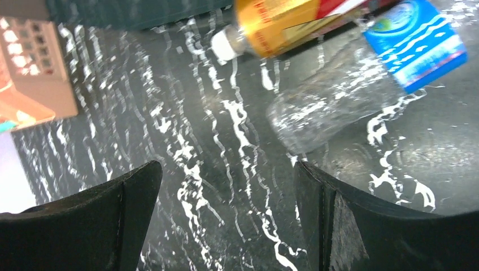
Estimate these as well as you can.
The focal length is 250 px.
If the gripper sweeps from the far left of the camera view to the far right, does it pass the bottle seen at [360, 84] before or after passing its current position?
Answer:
After.
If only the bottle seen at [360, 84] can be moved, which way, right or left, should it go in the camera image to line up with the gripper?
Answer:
Left.
